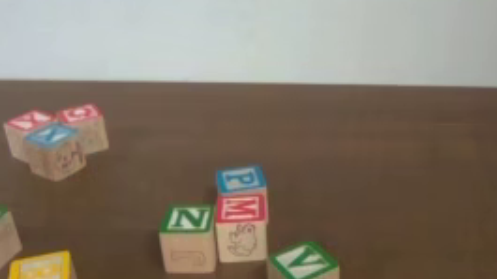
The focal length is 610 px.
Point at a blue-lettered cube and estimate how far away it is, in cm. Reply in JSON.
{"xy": [57, 158], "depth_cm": 45.7}
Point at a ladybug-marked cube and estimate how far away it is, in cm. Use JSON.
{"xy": [302, 268], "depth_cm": 33.0}
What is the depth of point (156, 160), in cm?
49.1
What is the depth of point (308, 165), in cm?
48.7
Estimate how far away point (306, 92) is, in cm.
61.0
